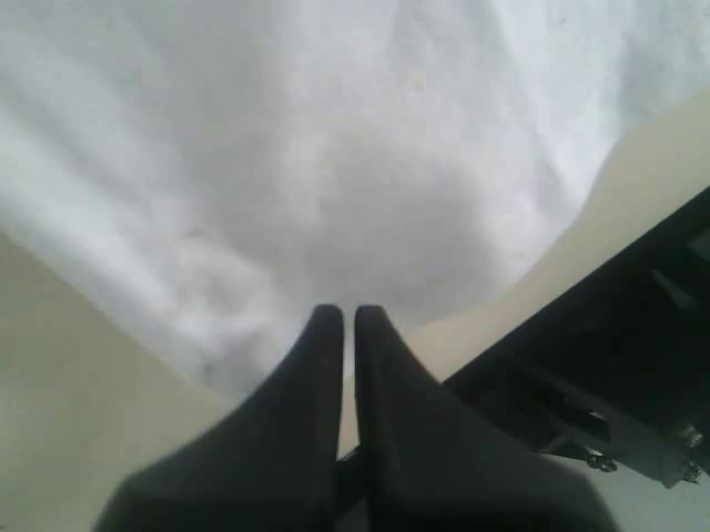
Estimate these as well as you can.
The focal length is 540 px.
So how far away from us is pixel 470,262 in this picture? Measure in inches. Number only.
6.4

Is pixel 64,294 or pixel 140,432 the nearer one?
pixel 64,294

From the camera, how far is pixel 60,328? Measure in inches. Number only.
4.6

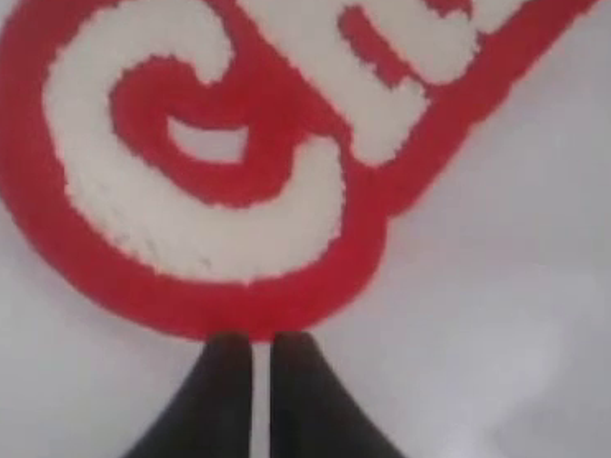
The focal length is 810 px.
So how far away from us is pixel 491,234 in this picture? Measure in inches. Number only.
8.5

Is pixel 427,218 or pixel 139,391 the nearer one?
pixel 139,391

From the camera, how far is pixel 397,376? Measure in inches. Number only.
8.0

